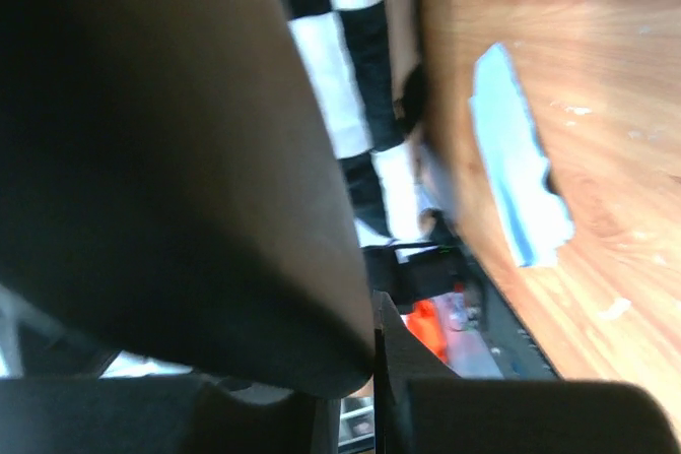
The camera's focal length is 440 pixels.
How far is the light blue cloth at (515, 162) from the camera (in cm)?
30.0
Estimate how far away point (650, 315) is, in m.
0.198
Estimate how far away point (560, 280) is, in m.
0.280
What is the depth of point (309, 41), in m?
0.370
